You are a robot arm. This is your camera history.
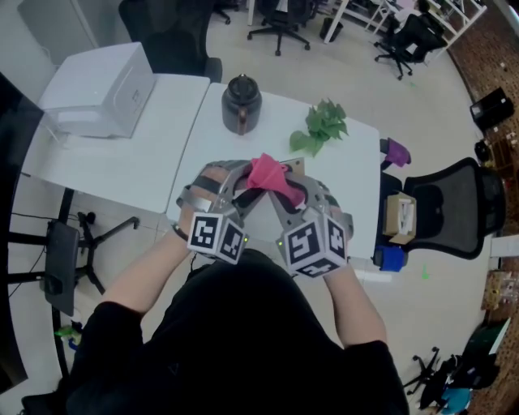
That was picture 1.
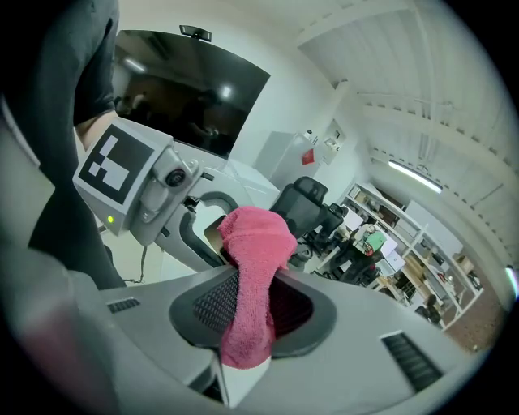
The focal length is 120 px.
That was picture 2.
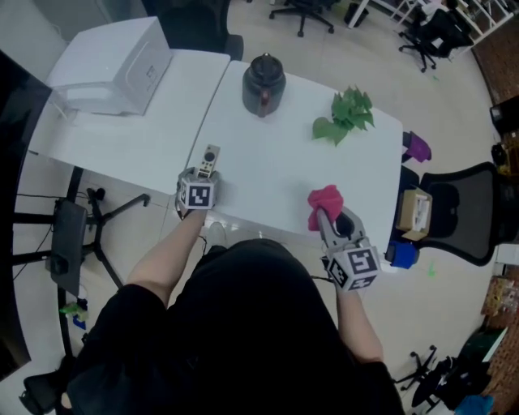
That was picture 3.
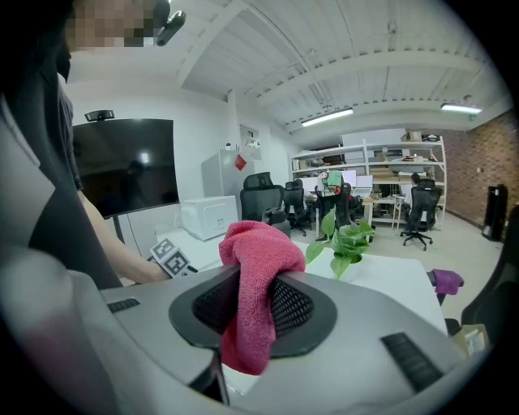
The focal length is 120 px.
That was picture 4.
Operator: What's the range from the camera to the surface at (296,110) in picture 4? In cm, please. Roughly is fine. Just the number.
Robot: 237
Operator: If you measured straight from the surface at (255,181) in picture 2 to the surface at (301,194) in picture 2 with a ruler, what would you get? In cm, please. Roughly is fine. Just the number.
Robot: 60
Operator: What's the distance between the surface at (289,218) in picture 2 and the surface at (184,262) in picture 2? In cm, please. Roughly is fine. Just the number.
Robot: 108
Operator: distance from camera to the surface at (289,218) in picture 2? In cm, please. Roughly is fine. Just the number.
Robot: 111
